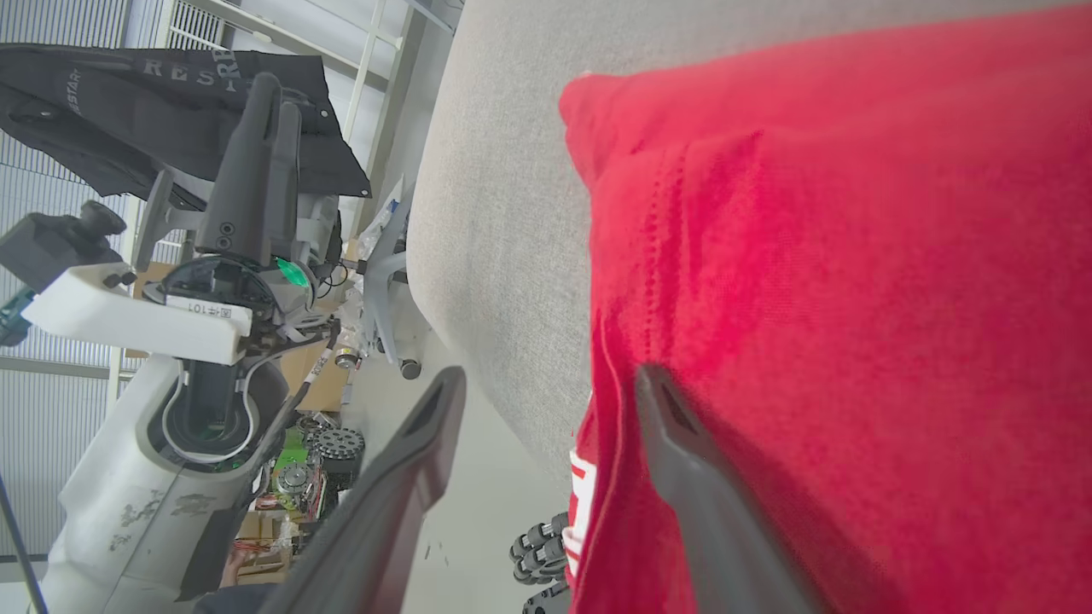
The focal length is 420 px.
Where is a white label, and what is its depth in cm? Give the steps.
Position in the image: (236, 314)
Edge pixels: (183, 296), (251, 324)
Size in pixels = sqrt((251 - 183)^2 + (324 - 296)^2) = 74 px
Real size: about 3.0 cm
Distance from the camera = focal length * real size / size in pixels = 420 * 3.0 / 74 = 17.0 cm
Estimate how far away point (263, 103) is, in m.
0.173
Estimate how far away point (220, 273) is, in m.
0.173
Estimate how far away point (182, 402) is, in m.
0.181
